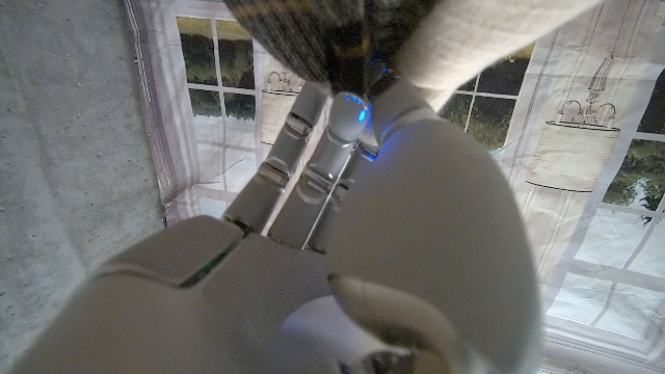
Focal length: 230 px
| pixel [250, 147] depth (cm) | 56.8 |
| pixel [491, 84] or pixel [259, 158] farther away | pixel [259, 158] |
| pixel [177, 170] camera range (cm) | 63.9 |
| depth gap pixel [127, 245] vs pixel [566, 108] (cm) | 23.3 |
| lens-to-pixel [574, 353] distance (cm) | 54.6 |
